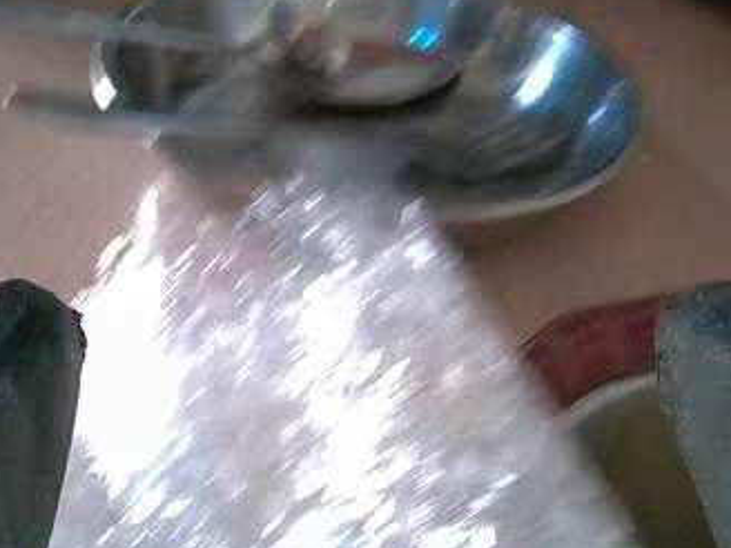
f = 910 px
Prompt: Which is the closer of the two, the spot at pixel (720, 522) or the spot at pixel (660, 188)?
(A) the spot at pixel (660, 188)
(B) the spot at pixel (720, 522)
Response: (B) the spot at pixel (720, 522)

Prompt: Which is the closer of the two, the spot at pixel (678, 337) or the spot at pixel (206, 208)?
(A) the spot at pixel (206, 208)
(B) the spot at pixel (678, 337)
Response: (B) the spot at pixel (678, 337)

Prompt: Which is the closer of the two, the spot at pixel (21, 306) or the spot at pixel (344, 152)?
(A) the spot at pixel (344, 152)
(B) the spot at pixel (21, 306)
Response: (B) the spot at pixel (21, 306)

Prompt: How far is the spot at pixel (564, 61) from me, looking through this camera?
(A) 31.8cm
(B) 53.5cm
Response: (A) 31.8cm

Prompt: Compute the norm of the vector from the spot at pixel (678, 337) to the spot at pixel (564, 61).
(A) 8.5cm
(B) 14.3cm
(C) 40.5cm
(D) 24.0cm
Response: (D) 24.0cm

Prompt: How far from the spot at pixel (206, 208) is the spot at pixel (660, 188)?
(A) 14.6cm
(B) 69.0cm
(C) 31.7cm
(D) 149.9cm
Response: (A) 14.6cm

